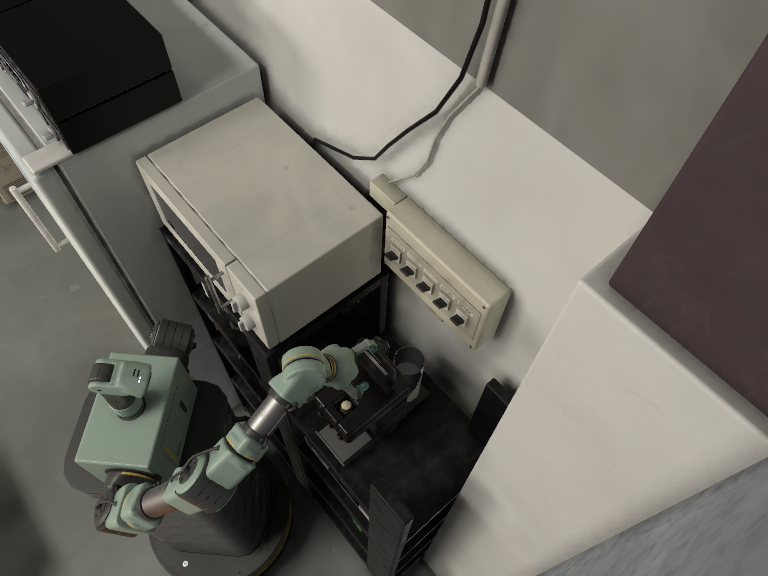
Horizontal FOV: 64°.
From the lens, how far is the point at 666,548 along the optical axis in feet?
2.168

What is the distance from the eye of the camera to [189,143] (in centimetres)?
151.6

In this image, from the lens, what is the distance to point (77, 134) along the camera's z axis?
4.431ft

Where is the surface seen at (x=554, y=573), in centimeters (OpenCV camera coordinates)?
(34.1, 57.1, 123.6)

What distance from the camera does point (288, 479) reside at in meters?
2.735

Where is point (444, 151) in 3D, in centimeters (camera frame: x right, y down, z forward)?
(11.5, -26.0, 117.5)

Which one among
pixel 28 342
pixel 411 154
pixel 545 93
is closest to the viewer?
pixel 545 93

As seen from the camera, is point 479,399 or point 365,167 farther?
point 479,399

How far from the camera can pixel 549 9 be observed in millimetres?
805

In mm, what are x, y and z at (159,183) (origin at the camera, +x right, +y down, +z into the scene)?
(-527, -245, 1450)

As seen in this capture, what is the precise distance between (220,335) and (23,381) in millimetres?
1337

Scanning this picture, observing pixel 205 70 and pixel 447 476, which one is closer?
pixel 205 70

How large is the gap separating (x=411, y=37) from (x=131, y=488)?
1.080m

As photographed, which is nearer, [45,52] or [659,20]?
[659,20]

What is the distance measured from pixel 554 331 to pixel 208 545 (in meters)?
1.820

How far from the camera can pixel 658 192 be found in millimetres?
833

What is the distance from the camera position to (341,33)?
1.225 m

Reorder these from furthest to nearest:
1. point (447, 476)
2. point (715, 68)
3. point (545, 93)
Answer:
point (447, 476) > point (545, 93) > point (715, 68)

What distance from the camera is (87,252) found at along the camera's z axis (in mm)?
1607

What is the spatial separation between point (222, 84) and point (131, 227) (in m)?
0.455

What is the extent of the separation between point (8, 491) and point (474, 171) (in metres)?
2.603

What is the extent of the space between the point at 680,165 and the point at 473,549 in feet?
4.554

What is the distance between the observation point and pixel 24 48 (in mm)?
1287
